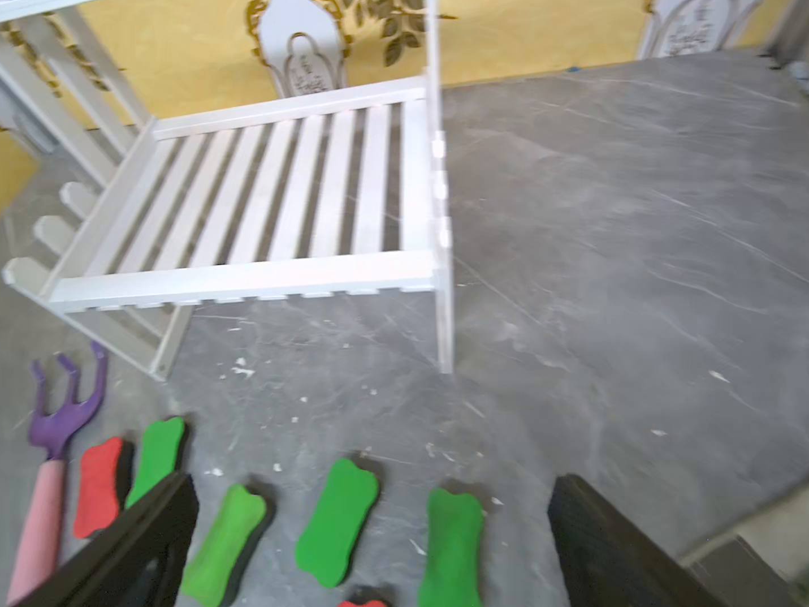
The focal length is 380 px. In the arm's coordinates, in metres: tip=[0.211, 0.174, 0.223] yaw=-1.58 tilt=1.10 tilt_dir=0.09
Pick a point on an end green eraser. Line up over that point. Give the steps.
End green eraser: pixel (163, 438)
Spot straight below the gripper: (423, 546)
Gap right in the image ≈ -0.219 m
Gap up in the image ≈ 0.072 m
Image right, in the arm's axes = (cos(yaw), sin(yaw)) = (cos(-1.58), sin(-1.58)) = (-0.009, -1.000)
Image up, in the arm's axes = (-sin(yaw), cos(yaw)) = (1.000, -0.009)
Move = gap right * image right + gap up * image up = -0.219 * (-0.009, -1.000) + 0.072 * (1.000, -0.009) = (0.074, 0.218) m
Target = tip + move = (0.211, 0.174) + (0.074, 0.218) = (0.285, 0.392) m
Distance to move = sqrt(0.074^2 + 0.218^2) = 0.230 m
Already lined up (within 0.02 m)? 0.230 >= 0.02, so no
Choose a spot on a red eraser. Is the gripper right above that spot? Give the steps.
Red eraser: pixel (99, 502)
Spot straight below the gripper: (423, 546)
Gap right in the image ≈ -0.259 m
Gap up in the image ≈ 0.026 m
Image right, in the arm's axes = (cos(yaw), sin(yaw)) = (cos(-1.58), sin(-1.58)) = (-0.009, -1.000)
Image up, in the arm's axes = (-sin(yaw), cos(yaw)) = (1.000, -0.009)
Move = gap right * image right + gap up * image up = -0.259 * (-0.009, -1.000) + 0.026 * (1.000, -0.009) = (0.028, 0.259) m
Target = tip + move = (0.211, 0.174) + (0.028, 0.259) = (0.239, 0.433) m
Distance to move = sqrt(0.028^2 + 0.259^2) = 0.261 m
Lined up (within 0.02 m)? 0.261 >= 0.02, so no
